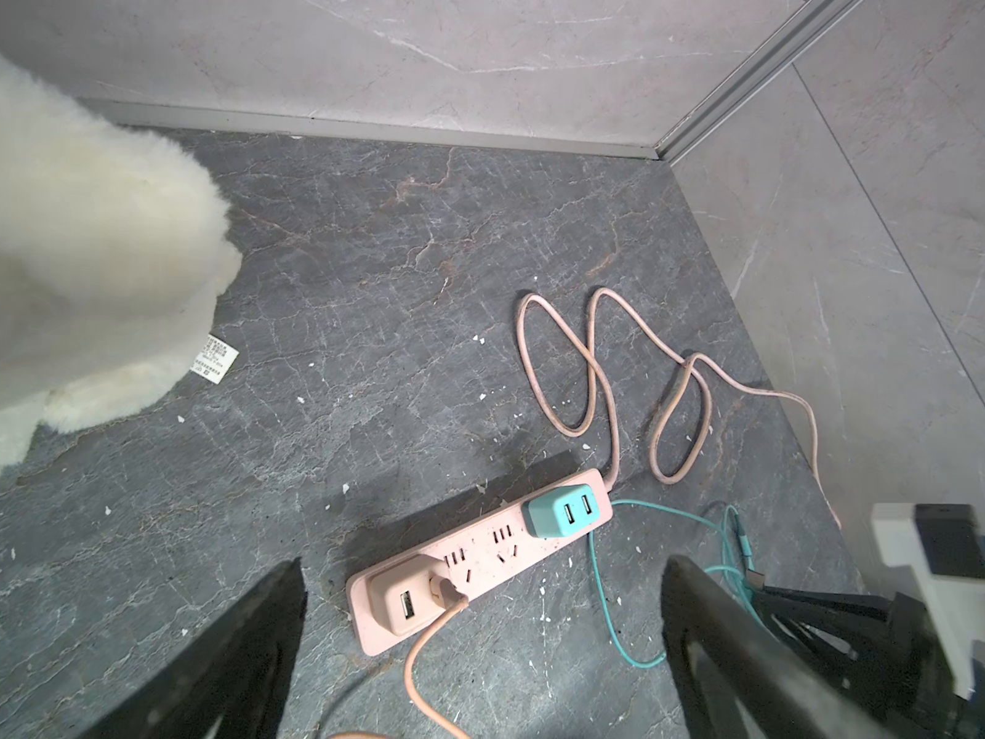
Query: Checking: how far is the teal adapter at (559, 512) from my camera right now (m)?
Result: around 0.293 metres
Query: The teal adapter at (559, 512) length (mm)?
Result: around 54 millimetres
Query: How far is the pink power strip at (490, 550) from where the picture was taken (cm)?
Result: around 30.6 centimetres
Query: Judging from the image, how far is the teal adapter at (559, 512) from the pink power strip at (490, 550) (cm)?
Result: around 6.0 centimetres
